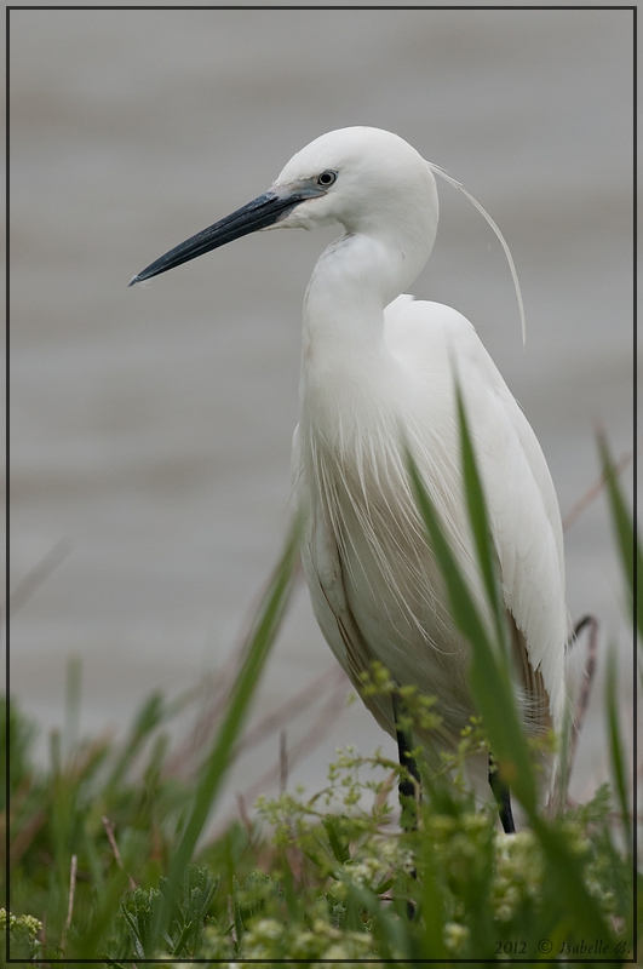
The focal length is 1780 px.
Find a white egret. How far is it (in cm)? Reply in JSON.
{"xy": [388, 413], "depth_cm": 79.2}
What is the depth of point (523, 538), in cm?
83.6
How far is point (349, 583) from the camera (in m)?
0.848
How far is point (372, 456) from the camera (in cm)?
80.2
